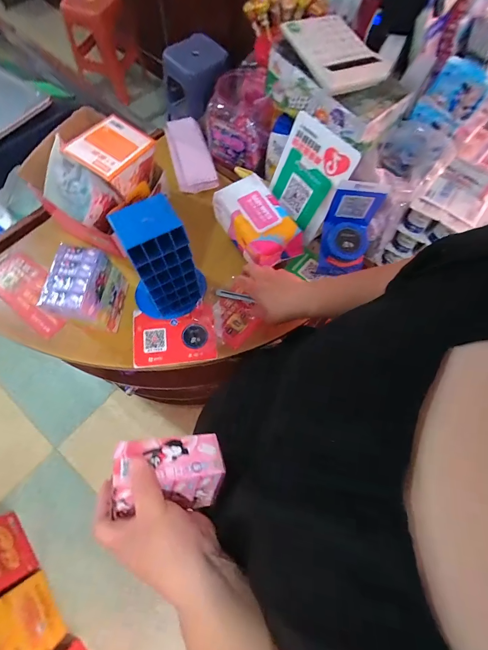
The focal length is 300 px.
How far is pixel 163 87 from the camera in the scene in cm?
225.8

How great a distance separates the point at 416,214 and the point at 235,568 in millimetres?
687

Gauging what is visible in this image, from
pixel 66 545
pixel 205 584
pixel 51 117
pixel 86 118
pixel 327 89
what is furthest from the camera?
pixel 66 545

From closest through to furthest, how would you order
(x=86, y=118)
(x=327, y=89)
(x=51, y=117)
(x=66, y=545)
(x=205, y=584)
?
(x=205, y=584)
(x=327, y=89)
(x=86, y=118)
(x=51, y=117)
(x=66, y=545)

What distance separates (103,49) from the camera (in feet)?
6.682

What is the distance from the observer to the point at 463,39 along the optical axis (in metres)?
0.510

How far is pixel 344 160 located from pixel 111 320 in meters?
0.513

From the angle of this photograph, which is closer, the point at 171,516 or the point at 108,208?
the point at 171,516

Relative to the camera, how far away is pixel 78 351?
1.863ft

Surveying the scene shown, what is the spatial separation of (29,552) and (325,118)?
1665 millimetres

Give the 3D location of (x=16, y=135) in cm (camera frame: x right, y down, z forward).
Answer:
(-48.2, -40.1, 64.3)

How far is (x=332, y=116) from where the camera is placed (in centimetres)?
51.3

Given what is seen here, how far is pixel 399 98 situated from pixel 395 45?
269 millimetres

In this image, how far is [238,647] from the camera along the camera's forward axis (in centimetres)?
24.1

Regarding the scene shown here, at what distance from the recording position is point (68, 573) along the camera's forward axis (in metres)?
1.194

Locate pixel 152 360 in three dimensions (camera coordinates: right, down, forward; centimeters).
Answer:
(-17.5, 6.8, 58.0)

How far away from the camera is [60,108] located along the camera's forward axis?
679 millimetres

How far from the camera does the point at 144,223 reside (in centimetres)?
42.2

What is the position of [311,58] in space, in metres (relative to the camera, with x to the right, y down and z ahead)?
(0.110, -0.432, 0.491)

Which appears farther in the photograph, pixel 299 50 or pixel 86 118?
pixel 86 118

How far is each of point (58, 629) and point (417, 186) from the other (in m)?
1.726

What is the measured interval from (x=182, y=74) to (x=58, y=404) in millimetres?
1830

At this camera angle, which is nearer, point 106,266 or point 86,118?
point 106,266
